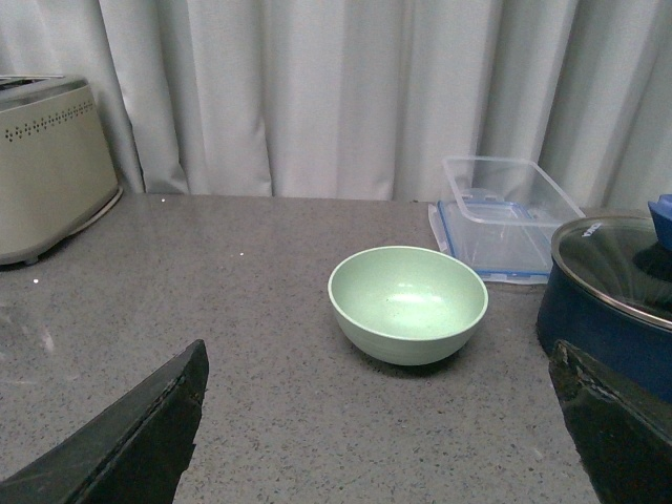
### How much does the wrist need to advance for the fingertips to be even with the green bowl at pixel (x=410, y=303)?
Approx. 26.2 centimetres.

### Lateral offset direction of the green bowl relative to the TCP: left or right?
Right.

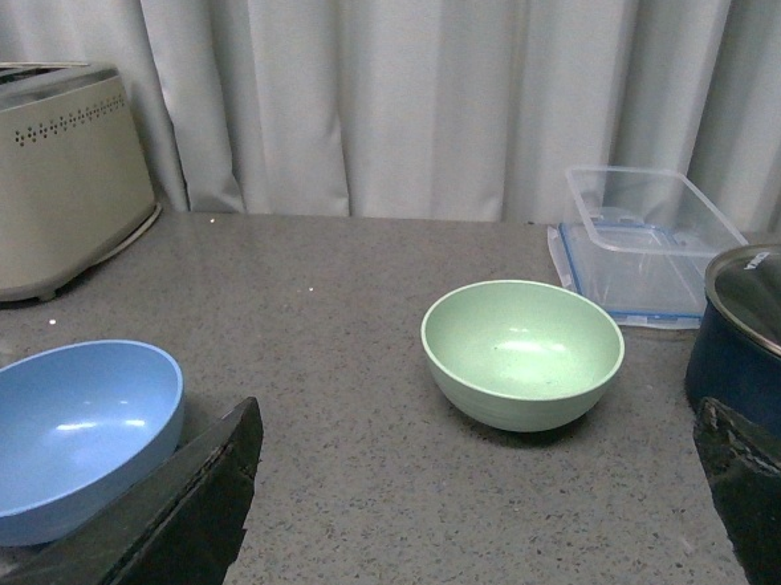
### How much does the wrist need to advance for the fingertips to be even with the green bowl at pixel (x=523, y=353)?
Approx. 25.9 centimetres.

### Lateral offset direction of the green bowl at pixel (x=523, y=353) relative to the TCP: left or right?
Right.

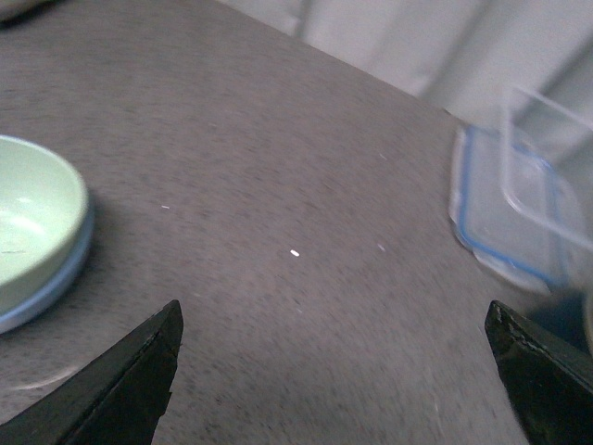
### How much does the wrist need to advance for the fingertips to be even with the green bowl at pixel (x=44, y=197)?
Approx. 15.1 centimetres.

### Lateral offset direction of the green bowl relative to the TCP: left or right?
Left.

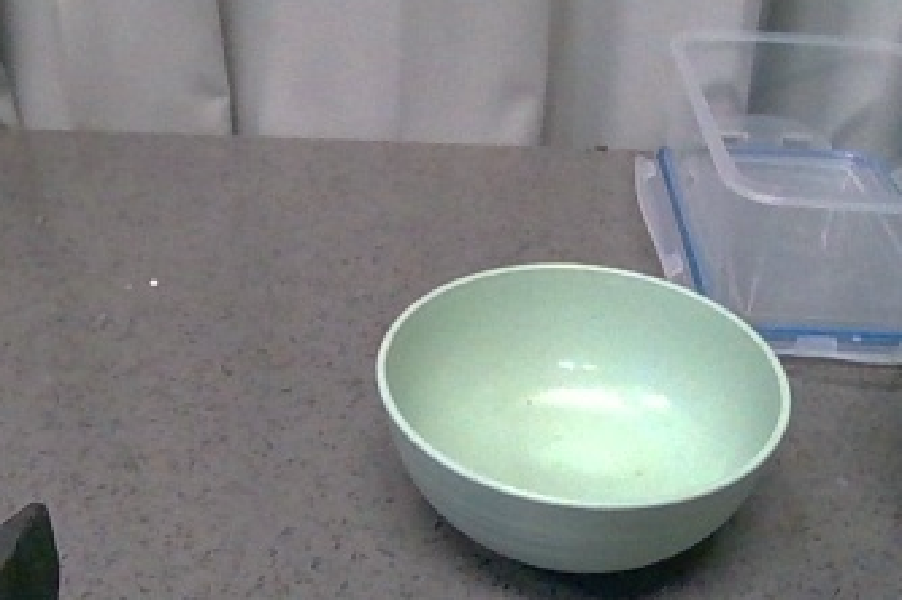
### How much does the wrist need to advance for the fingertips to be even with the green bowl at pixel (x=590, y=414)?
Approx. 26.0 centimetres.

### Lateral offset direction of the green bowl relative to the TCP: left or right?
Right.

